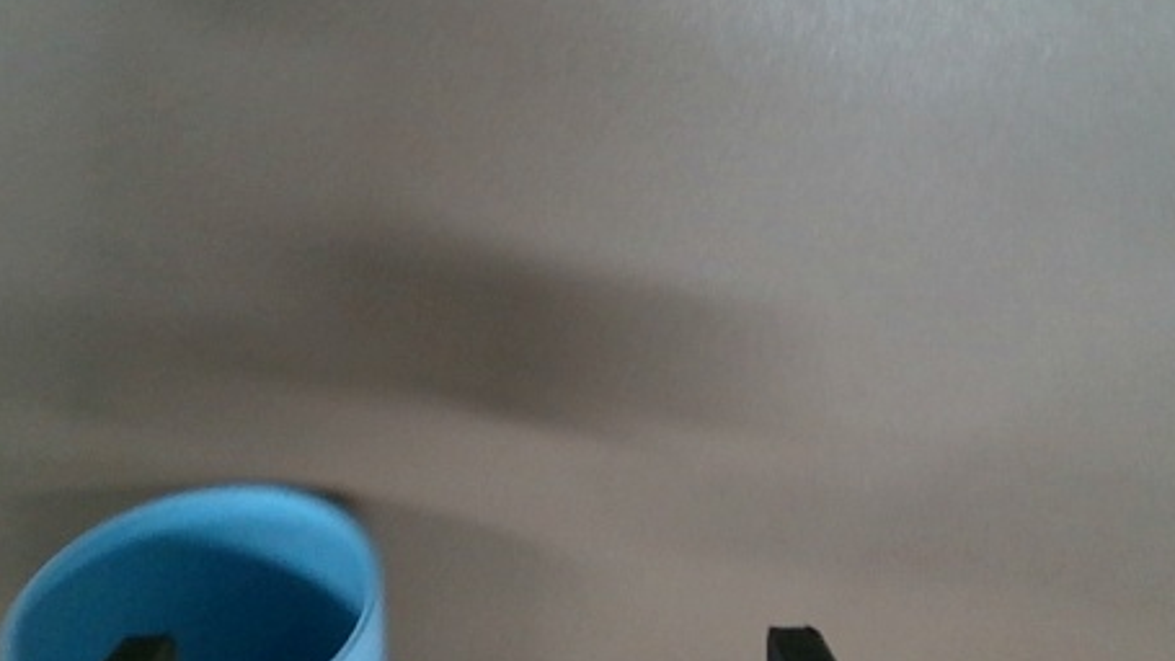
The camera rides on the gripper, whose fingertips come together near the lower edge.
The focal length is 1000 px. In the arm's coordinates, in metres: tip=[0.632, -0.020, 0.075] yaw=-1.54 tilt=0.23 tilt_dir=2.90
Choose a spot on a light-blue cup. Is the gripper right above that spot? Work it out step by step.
Light-blue cup: pixel (256, 577)
Spot straight below the gripper: (511, 429)
Error right in the image ≈ -0.065 m
Error up in the image ≈ -0.042 m
Image right, in the arm's axes = (cos(yaw), sin(yaw)) = (cos(-1.54), sin(-1.54)) = (0.031, -1.000)
Image up, in the arm's axes = (-sin(yaw), cos(yaw)) = (1.000, 0.031)
Move = error right × image right + error up × image up = -0.065 × (0.031, -1.000) + (-0.042) × (1.000, 0.031) = (-0.044, 0.064) m
New position = tip + move = (0.632, -0.020) + (-0.044, 0.064) = (0.588, 0.044) m
Distance to move = √((-0.044)² + 0.064²) = 0.078 m
Lined up (within 0.02 m)? 0.078 ≥ 0.02, so no
